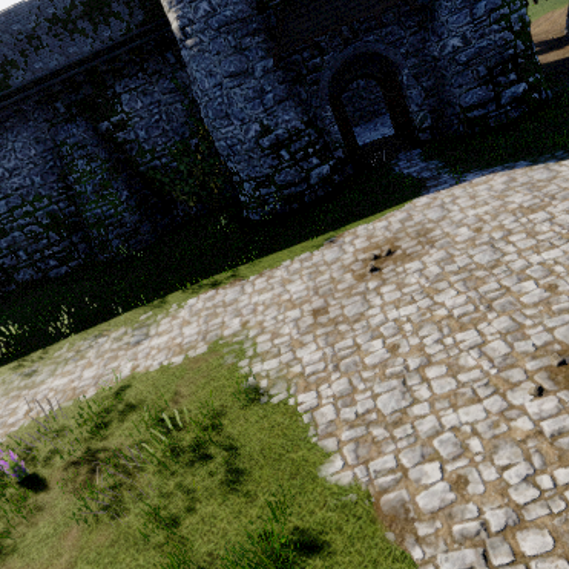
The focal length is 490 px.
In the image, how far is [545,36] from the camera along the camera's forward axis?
91.9 feet

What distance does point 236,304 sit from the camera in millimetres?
12246

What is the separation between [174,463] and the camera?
27.2 feet

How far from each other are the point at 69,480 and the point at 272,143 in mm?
11823

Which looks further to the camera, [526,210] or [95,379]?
[95,379]

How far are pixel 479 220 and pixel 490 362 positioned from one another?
15.4ft

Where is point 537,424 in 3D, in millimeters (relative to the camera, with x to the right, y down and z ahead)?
(3101, 1666, 6205)

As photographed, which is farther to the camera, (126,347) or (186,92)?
(186,92)

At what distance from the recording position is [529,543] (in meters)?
5.17

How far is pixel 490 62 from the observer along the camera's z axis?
1627 centimetres

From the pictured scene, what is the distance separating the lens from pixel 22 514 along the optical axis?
28.8 feet

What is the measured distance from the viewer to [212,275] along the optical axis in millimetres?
14611

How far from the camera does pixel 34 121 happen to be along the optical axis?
19768 mm

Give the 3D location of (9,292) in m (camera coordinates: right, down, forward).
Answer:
(-12.80, 0.22, 23.13)

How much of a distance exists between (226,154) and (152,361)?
8901 mm

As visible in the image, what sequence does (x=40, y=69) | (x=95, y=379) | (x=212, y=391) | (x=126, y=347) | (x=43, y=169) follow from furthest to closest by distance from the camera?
1. (x=43, y=169)
2. (x=40, y=69)
3. (x=126, y=347)
4. (x=95, y=379)
5. (x=212, y=391)

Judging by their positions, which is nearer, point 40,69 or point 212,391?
point 212,391

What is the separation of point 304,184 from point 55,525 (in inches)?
495

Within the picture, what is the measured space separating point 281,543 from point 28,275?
20.6 metres

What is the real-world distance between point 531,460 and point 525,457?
2.9 inches

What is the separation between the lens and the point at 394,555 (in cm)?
562

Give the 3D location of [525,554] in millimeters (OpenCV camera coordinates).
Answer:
(2364, 2605, 5107)

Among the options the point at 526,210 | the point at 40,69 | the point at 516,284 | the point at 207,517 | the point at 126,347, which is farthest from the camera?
the point at 40,69
